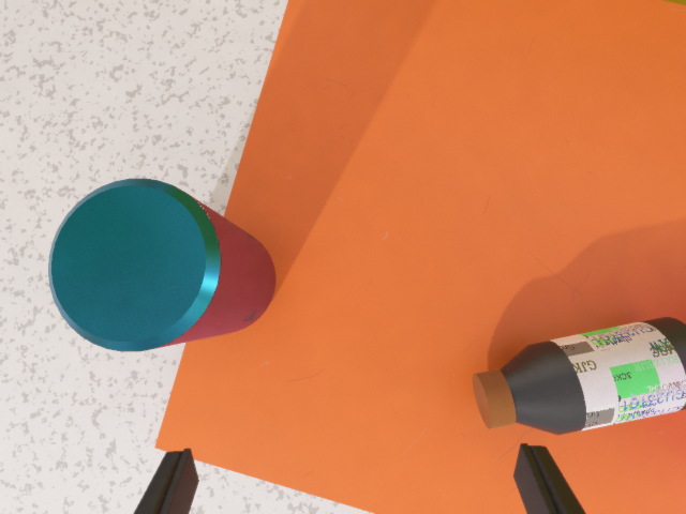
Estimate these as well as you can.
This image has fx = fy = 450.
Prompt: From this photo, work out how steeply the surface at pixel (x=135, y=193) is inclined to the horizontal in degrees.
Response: 0 degrees

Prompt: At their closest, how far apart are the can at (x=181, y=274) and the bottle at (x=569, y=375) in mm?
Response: 126 mm

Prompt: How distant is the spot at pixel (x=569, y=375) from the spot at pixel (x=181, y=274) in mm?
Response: 193 mm

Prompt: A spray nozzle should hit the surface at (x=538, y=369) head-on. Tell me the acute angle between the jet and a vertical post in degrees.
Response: 47 degrees

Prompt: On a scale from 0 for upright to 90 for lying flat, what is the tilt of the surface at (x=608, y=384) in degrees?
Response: 86 degrees

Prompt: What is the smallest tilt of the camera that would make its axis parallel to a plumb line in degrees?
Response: 6 degrees

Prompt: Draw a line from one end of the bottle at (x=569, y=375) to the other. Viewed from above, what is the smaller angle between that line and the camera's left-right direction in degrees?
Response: 12 degrees

